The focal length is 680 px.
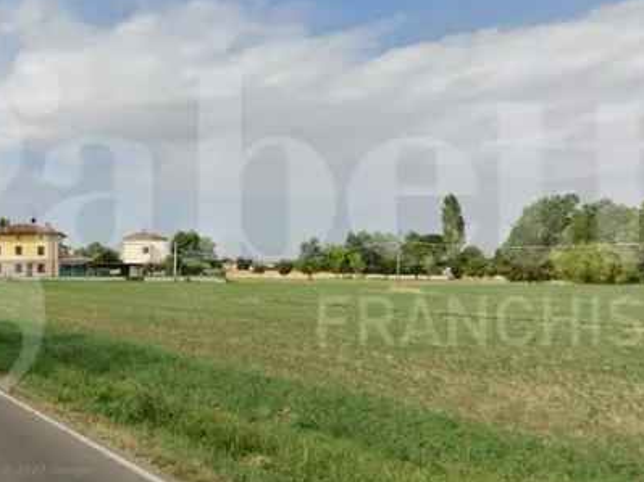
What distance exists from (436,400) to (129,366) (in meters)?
7.82

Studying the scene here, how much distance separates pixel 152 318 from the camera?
3578cm

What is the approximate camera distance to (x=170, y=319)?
114 ft

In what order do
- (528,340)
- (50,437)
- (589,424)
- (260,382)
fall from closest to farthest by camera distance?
(50,437) → (589,424) → (260,382) → (528,340)

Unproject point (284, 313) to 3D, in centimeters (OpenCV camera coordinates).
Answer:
(-235, 454, 4176)

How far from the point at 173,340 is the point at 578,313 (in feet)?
97.7

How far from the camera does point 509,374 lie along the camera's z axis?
18738 mm

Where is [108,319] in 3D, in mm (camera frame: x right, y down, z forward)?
(-10878, 4079, 33874)

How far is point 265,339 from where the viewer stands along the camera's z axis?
86.8 feet

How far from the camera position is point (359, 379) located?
17.2 metres

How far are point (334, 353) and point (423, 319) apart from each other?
17.0m

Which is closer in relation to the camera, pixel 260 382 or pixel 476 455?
pixel 476 455

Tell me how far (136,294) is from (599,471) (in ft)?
197

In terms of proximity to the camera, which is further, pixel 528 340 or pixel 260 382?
pixel 528 340

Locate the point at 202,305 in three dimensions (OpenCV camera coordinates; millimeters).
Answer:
(-8810, 4806, 49208)

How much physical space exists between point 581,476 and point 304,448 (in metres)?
3.83

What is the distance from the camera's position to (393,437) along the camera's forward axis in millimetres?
11352

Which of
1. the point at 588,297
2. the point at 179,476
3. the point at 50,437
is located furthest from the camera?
the point at 588,297

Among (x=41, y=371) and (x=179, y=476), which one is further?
(x=41, y=371)

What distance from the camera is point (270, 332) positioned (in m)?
29.2

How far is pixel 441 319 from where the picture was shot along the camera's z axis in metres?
38.6

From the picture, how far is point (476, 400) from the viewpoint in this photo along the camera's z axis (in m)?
15.0

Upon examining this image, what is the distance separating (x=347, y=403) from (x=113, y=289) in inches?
2615
